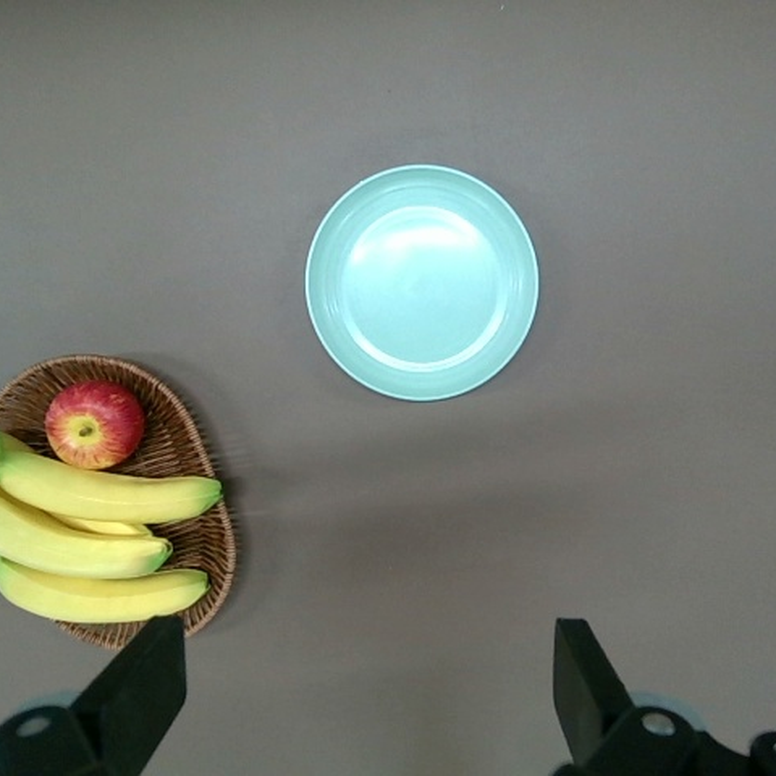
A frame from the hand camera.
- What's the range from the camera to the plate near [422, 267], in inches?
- 22 in
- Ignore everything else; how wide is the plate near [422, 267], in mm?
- 197 mm
